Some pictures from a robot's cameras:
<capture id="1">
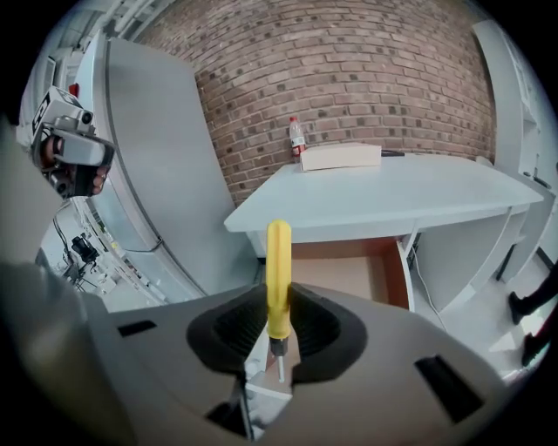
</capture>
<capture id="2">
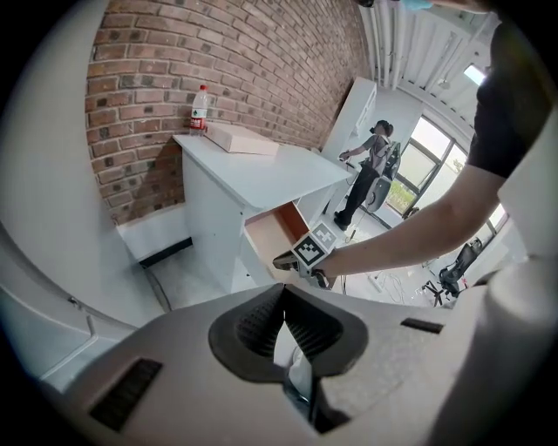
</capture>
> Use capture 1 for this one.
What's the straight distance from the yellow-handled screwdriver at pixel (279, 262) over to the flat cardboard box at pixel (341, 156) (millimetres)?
approximately 375 mm
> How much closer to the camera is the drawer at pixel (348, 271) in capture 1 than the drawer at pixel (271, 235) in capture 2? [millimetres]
231 mm
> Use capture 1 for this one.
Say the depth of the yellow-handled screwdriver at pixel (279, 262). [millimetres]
approximately 104 mm
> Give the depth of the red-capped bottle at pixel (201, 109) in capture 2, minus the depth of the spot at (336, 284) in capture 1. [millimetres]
89 mm
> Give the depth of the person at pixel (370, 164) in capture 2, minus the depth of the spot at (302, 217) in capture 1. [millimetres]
1225 mm
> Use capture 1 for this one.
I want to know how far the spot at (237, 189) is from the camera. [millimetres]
approximately 843 mm
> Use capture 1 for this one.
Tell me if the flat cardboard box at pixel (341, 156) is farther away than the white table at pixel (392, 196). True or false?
true
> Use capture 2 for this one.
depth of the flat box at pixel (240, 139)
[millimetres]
approximately 406 mm
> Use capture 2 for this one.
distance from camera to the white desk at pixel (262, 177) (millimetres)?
approximately 348 mm
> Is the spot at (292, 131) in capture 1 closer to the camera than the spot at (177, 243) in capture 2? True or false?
true
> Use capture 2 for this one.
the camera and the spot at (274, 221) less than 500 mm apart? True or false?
false
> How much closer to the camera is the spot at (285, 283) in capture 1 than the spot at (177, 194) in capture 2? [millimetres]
524 mm
